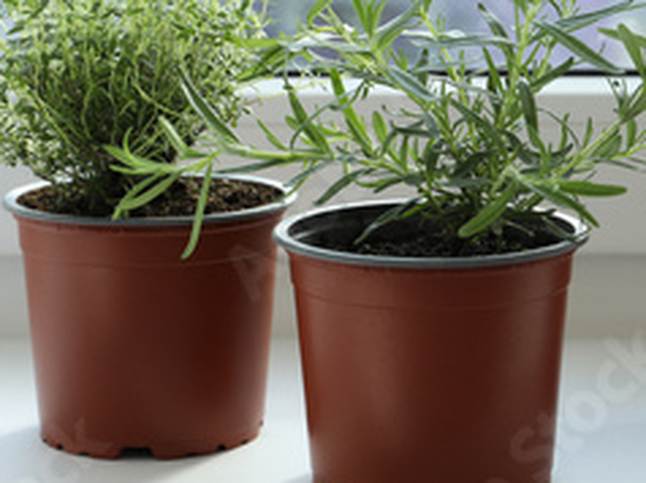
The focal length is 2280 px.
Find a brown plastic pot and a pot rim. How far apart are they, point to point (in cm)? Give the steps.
Brown plastic pot: pixel (427, 370), depth ≈ 90.9 cm
Pot rim: pixel (389, 261), depth ≈ 90.0 cm
Gap across the image ≈ 4.6 cm
Depth gap = 90.9 - 90.0 = 0.9 cm
Straight-line distance = sqrt(gap across the image^2 + depth gap^2) = sqrt(4.6^2 + 0.9^2) = 4.7 cm
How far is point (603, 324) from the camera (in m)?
1.195
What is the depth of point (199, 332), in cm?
98.1
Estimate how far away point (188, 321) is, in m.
0.978
